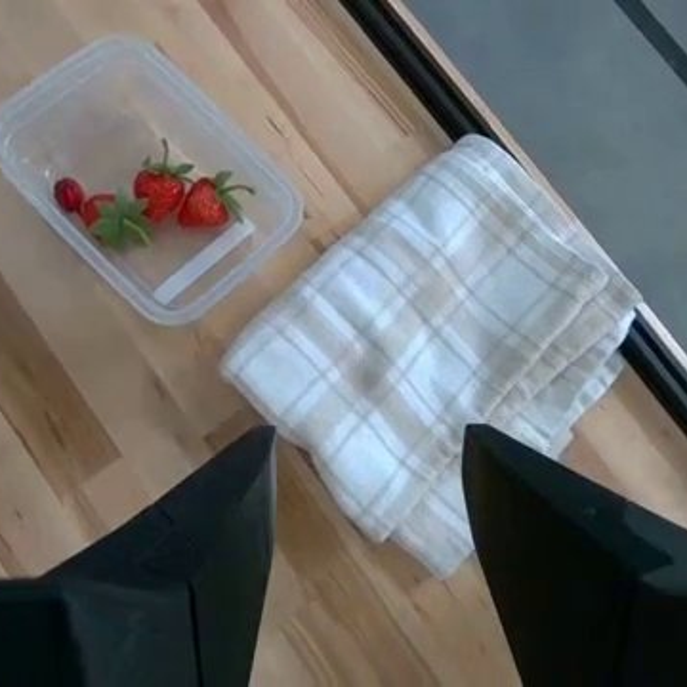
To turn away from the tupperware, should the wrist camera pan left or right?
right
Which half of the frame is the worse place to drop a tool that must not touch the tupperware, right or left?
left
